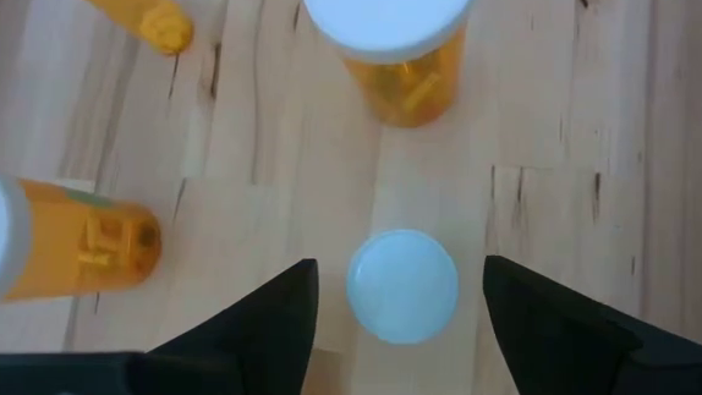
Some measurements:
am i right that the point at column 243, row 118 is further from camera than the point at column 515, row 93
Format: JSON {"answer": true}
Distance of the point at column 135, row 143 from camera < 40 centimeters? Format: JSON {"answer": true}
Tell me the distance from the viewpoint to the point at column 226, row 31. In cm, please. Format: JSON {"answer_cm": 18.2}
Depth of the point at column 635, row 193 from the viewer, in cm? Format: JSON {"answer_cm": 13.4}
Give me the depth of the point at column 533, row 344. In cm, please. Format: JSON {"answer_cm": 7.8}
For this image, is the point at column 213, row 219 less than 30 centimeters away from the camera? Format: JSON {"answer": true}
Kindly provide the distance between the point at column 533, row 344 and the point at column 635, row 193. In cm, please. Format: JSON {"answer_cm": 9.0}
